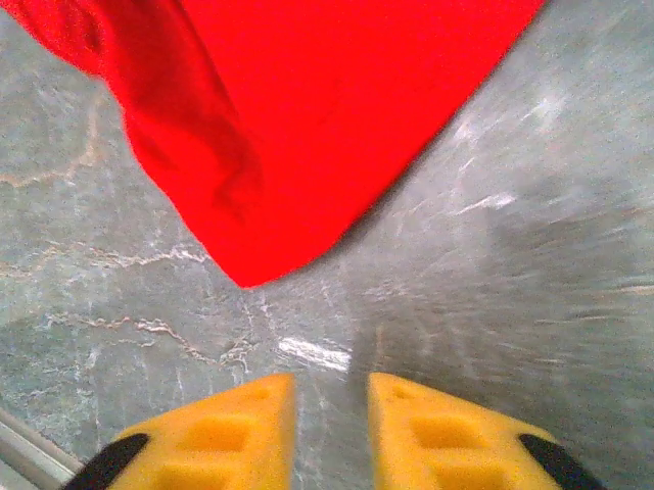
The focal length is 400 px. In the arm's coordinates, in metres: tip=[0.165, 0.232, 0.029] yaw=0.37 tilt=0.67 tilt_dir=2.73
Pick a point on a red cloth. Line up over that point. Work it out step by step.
Red cloth: at (276, 112)
Spot straight below the gripper: (358, 374)
Error right in the picture ≈ -0.023 m
Error up in the picture ≈ 0.071 m
Picture right, in the arm's axes = (cos(yaw), sin(yaw)) = (cos(0.37), sin(0.37)) = (0.932, 0.362)
Picture up, in the arm's axes = (-sin(yaw), cos(yaw)) = (-0.362, 0.932)
Move = error right * picture right + error up * picture up = -0.023 * (0.932, 0.362) + 0.071 * (-0.362, 0.932) = (-0.047, 0.058) m
New position = tip + move = (0.165, 0.232) + (-0.047, 0.058) = (0.118, 0.290) m
Distance to move = sqrt((-0.047)^2 + 0.058^2) = 0.075 m
Lined up before the move (within 0.02 m)? 0.075 >= 0.02, so no
